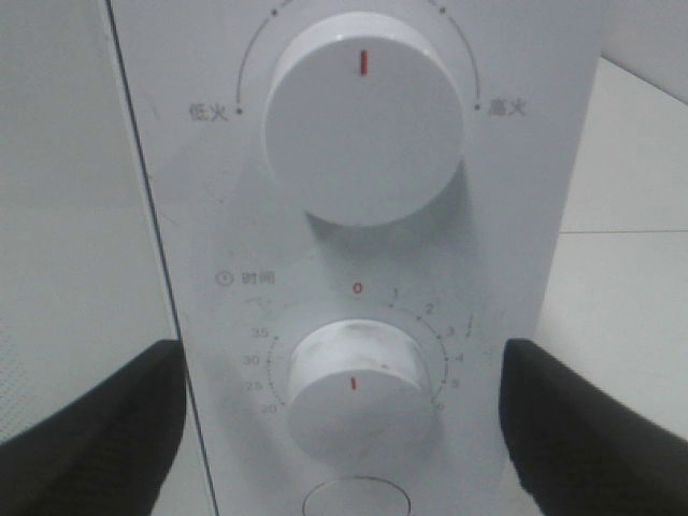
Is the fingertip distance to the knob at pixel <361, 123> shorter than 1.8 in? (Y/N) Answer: N.
